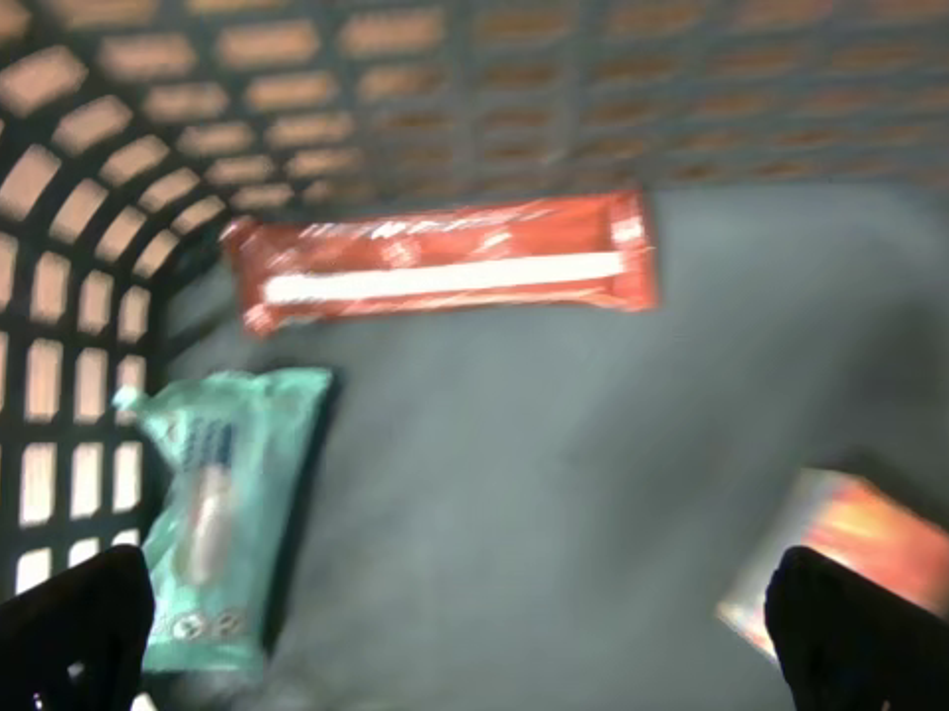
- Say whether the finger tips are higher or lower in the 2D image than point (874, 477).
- lower
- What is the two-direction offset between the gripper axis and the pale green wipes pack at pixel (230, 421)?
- left by 88 millimetres, then down by 60 millimetres
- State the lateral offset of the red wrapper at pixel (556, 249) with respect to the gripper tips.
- right by 41 millimetres
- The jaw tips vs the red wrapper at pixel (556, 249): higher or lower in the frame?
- lower
